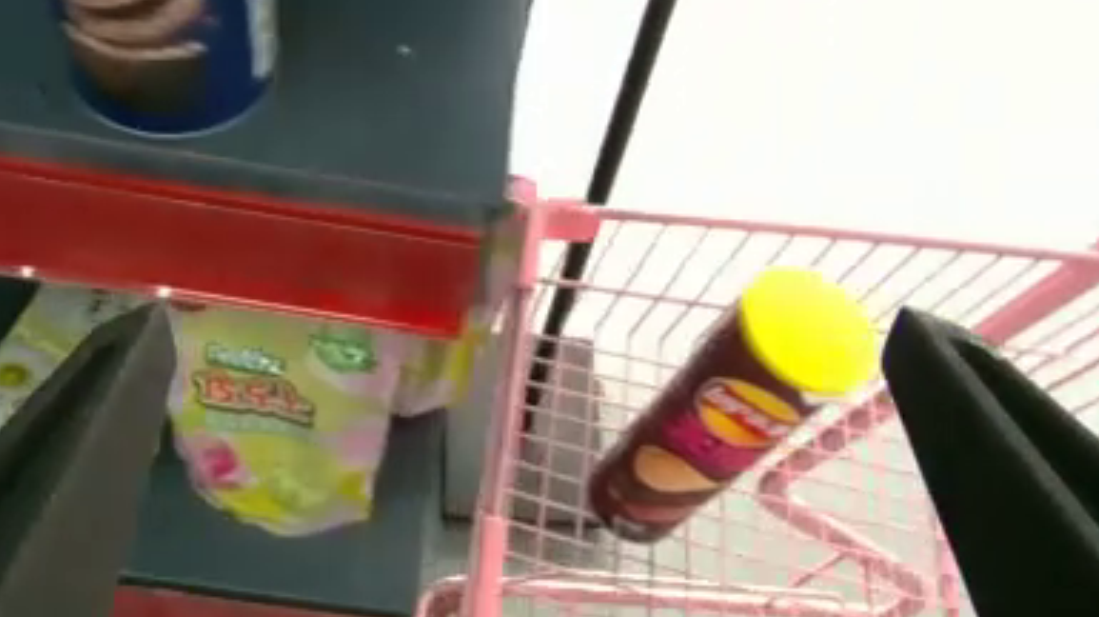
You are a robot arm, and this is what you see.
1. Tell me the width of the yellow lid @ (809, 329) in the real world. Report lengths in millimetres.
68 millimetres
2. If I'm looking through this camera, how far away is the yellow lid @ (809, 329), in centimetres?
44.0 centimetres
